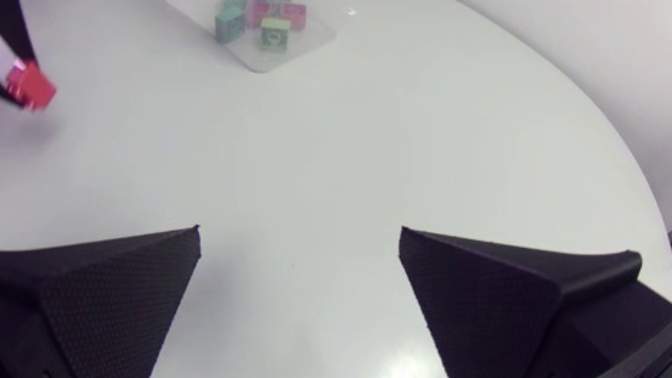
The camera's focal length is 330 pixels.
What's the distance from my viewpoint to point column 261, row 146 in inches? 11.0 inches
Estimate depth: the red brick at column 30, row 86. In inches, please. 5.4 inches
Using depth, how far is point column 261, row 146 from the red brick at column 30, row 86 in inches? 7.9 inches
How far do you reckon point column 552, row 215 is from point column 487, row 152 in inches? 4.4 inches
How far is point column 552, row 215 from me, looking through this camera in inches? 12.5 inches
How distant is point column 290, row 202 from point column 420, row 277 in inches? 7.0 inches
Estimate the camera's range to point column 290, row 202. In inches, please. 10.2 inches
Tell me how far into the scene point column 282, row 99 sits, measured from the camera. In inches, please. 12.3 inches
